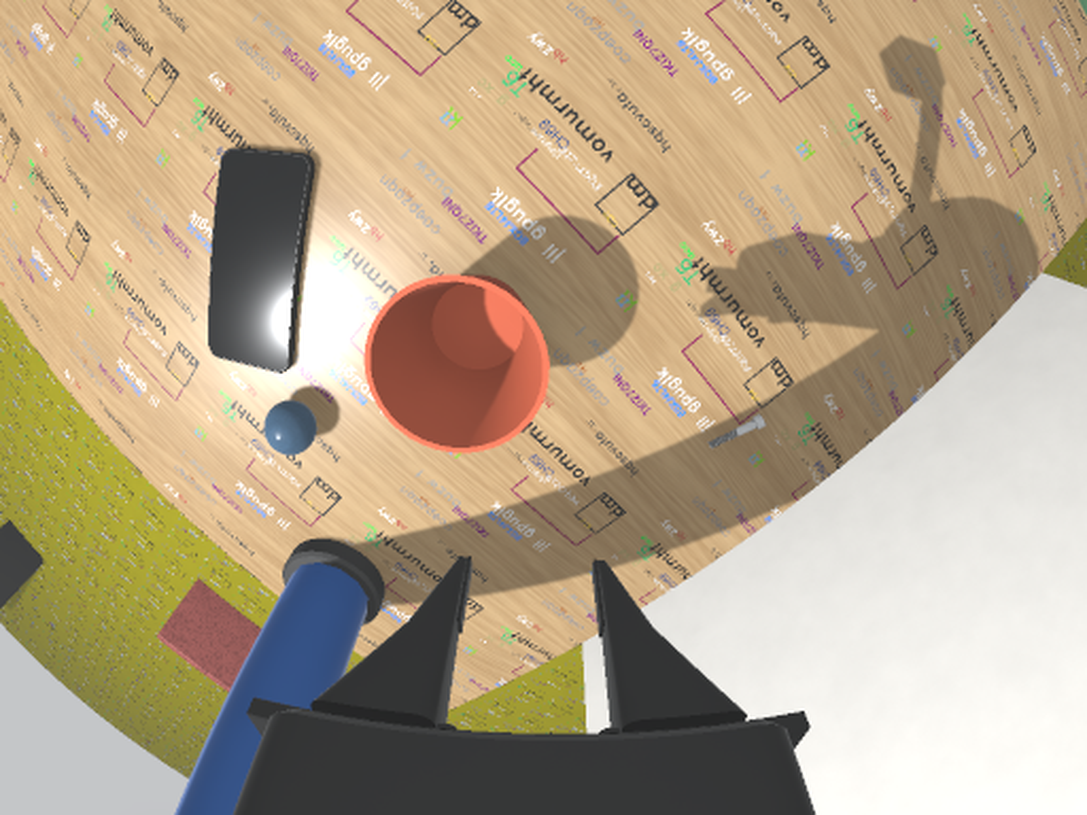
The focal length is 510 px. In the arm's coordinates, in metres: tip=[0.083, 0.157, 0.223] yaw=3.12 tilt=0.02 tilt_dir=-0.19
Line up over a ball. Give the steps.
Ball: at (289, 427)
Going straight down, the gripper lands at: (542, 373)
Offset right in the picture: about -0.163 m
Offset up in the picture: about -0.029 m
Picture right, in the arm's axes = (cos(yaw), sin(yaw)) = (cos(3.12), sin(3.12)) = (-1.000, 0.022)
Picture up, in the arm's axes = (-sin(yaw), cos(yaw)) = (-0.022, -1.000)
Move = offset right * picture right + offset up * picture up = -0.163 * (-1.000, 0.022) + (-0.029) * (-0.022, -1.000) = (0.164, 0.025) m
Goal = tip + move = (0.083, 0.157) + (0.164, 0.025) = (0.247, 0.182) m
Length of the move = sqrt(0.164^2 + 0.025^2) = 0.166 m
Lined up to begin with (within 0.02 m)? 0.166 >= 0.02, so no
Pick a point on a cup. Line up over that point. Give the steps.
Cup: at (457, 363)
Going straight down, the gripper lands at: (542, 373)
Offset right in the picture: about -0.054 m
Offset up in the picture: about 0.006 m
Picture right, in the arm's axes = (cos(yaw), sin(yaw)) = (cos(3.12), sin(3.12)) = (-1.000, 0.022)
Picture up, in the arm's axes = (-sin(yaw), cos(yaw)) = (-0.022, -1.000)
Move = offset right * picture right + offset up * picture up = -0.054 * (-1.000, 0.022) + 0.006 * (-0.022, -1.000) = (0.054, -0.007) m
Goal = tip + move = (0.083, 0.157) + (0.054, -0.007) = (0.137, 0.150) m
Length of the move = sqrt(0.054^2 + (-0.007)^2) = 0.054 m
Lined up to begin with (within 0.02 m)? 0.054 >= 0.02, so no
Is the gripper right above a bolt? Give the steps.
Bolt: at (739, 431)
Going straight down, the gripper lands at: (542, 373)
Offset right in the picture: about 0.135 m
Offset up in the picture: about -0.033 m
Picture right, in the arm's axes = (cos(yaw), sin(yaw)) = (cos(3.12), sin(3.12)) = (-1.000, 0.022)
Picture up, in the arm's axes = (-sin(yaw), cos(yaw)) = (-0.022, -1.000)
Move = offset right * picture right + offset up * picture up = 0.135 * (-1.000, 0.022) + (-0.033) * (-0.022, -1.000) = (-0.134, 0.036) m
Goal = tip + move = (0.083, 0.157) + (-0.134, 0.036) = (-0.051, 0.193) m
Length of the move = sqrt((-0.134)^2 + 0.036^2) = 0.139 m
Lined up (within 0.02 m)? 0.139 >= 0.02, so no
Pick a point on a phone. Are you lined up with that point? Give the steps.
Phone: at (257, 255)
Going straight down, the gripper lands at: (542, 373)
Offset right in the picture: about -0.186 m
Offset up in the picture: about 0.080 m
Picture right, in the arm's axes = (cos(yaw), sin(yaw)) = (cos(3.12), sin(3.12)) = (-1.000, 0.022)
Picture up, in the arm's axes = (-sin(yaw), cos(yaw)) = (-0.022, -1.000)
Move = offset right * picture right + offset up * picture up = -0.186 * (-1.000, 0.022) + 0.080 * (-0.022, -1.000) = (0.184, -0.084) m
Goal = tip + move = (0.083, 0.157) + (0.184, -0.084) = (0.267, 0.073) m
Length of the move = sqrt(0.184^2 + (-0.084)^2) = 0.202 m
Lined up (within 0.02 m)? 0.202 >= 0.02, so no
